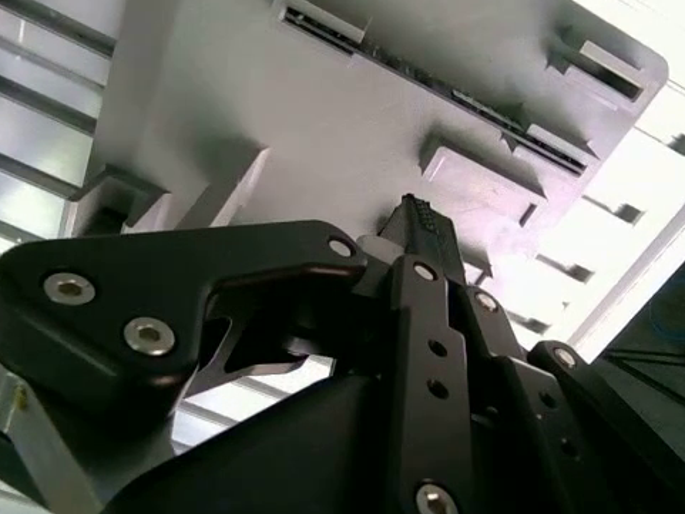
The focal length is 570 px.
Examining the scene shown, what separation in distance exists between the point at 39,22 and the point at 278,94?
109 millimetres

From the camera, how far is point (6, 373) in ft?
0.260

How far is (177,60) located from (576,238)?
8.15 inches

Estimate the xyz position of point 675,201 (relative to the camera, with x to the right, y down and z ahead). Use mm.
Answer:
(162, -27, 264)

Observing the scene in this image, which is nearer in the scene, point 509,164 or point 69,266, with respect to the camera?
point 69,266

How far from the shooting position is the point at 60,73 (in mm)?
266

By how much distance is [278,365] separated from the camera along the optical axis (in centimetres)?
11.4

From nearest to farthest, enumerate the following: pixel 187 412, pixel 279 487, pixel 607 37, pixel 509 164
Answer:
pixel 279 487 → pixel 607 37 → pixel 509 164 → pixel 187 412

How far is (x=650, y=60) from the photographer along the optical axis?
229 mm

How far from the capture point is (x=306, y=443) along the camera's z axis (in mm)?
76

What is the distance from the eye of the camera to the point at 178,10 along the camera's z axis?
0.788 feet

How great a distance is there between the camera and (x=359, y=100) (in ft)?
0.821

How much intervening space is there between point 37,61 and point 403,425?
26.3cm

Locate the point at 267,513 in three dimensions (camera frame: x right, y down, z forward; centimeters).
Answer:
(-0.9, 2.9, 6.4)

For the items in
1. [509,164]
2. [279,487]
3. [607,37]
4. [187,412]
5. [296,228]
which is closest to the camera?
[279,487]

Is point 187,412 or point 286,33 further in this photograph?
point 187,412

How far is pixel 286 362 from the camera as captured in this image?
0.114m

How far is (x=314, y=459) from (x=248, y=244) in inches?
1.79

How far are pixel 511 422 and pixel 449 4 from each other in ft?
0.616

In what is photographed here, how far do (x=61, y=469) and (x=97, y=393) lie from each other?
0.41 inches

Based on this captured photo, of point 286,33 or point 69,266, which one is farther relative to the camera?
point 286,33

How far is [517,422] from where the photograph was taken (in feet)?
0.294

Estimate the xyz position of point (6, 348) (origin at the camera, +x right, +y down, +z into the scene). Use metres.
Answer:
(-0.045, 0.012, 0.077)
